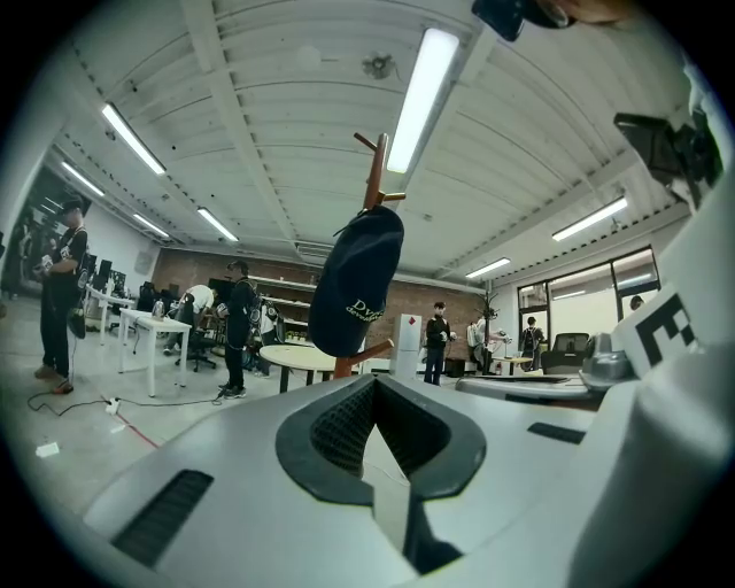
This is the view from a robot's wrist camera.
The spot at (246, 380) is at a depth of 222 cm.
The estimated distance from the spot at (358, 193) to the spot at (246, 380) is 331 cm.
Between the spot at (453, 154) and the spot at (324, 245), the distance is 297 cm.
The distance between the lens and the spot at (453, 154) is 140 cm.
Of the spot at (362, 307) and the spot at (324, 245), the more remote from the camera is the spot at (324, 245).
